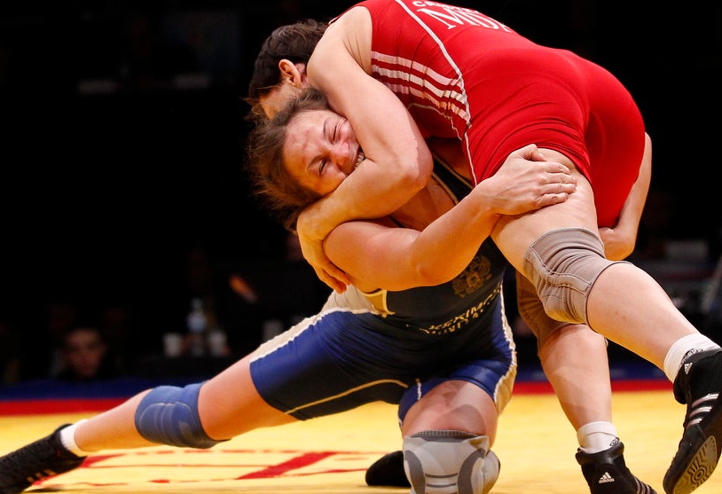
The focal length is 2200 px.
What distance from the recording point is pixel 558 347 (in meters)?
4.52

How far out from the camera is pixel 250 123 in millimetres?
13052

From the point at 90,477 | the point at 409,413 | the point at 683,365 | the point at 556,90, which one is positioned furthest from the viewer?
the point at 90,477

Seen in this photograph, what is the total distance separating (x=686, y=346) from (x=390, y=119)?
3.28ft

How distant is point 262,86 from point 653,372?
539cm

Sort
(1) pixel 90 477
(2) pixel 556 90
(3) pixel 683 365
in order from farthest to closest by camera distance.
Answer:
(1) pixel 90 477 → (2) pixel 556 90 → (3) pixel 683 365

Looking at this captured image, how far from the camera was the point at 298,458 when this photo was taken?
5.97 meters

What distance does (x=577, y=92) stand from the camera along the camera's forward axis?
380 centimetres

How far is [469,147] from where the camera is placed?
3.74m

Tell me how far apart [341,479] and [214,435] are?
20.1 inches

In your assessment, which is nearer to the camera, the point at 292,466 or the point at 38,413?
the point at 292,466

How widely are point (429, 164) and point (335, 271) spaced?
364mm

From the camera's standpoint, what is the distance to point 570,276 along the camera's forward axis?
3233mm

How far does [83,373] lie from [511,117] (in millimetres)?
8133

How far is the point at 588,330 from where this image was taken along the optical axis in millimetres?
4559

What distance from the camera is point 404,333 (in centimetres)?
457

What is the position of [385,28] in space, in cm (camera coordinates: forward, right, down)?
(420, 5, -42)

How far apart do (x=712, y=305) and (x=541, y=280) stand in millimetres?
9192

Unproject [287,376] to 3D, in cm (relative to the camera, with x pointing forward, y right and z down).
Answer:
(468, -16, 28)

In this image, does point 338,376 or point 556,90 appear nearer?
point 556,90

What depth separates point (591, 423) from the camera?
13.9 feet

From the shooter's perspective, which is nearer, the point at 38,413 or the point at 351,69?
the point at 351,69

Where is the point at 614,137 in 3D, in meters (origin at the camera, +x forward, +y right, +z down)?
(4.06, 0.47, -0.20)
